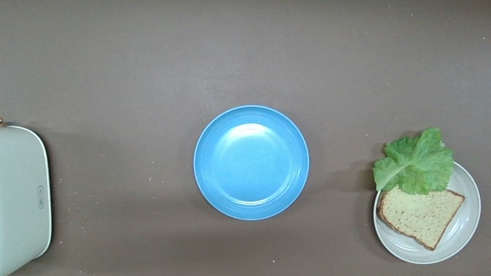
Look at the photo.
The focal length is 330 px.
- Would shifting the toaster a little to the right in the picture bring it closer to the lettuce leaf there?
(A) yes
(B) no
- A
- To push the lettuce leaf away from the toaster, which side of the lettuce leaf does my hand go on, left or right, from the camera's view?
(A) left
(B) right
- A
